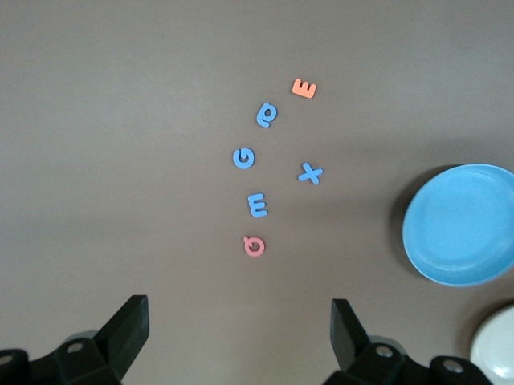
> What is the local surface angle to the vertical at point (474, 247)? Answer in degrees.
88
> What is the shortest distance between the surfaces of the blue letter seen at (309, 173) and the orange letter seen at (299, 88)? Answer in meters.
0.095
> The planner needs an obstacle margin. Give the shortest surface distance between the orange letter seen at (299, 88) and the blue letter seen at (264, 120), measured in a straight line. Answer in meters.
0.035
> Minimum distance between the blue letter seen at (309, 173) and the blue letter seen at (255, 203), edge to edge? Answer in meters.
0.060
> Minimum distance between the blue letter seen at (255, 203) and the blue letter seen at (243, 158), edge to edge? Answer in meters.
0.042
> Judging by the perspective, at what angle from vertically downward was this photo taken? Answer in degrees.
13
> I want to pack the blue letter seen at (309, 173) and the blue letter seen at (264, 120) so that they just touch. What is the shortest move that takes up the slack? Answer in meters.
0.078
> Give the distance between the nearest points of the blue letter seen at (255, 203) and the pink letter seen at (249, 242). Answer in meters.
0.035
